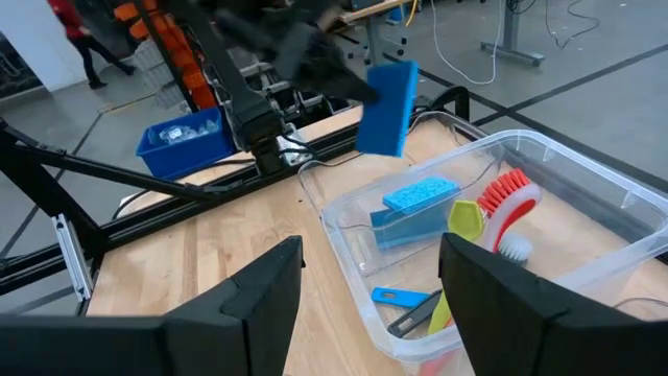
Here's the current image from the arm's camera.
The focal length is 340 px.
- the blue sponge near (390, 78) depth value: 37.3cm
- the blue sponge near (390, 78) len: 10.0cm
